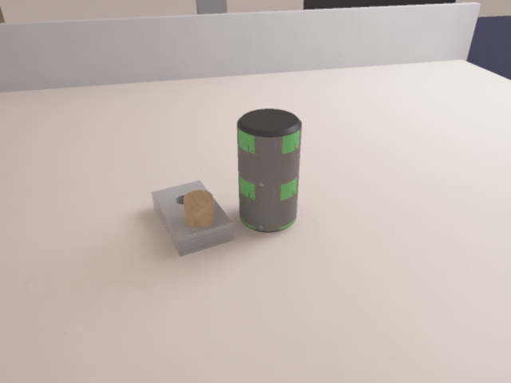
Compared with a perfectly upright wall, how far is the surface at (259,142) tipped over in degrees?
Approx. 0°.
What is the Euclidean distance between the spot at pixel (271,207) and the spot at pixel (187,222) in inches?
Approx. 3.5 inches.
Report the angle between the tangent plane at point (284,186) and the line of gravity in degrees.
Approx. 0°.
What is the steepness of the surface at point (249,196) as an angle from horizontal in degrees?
Approx. 90°.
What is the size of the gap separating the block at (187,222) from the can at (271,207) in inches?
Approx. 0.8 inches.
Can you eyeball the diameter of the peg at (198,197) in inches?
Approx. 1.2 inches.
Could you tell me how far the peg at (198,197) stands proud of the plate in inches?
Approx. 1.1 inches.
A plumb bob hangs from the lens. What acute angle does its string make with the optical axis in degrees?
Approx. 58°.
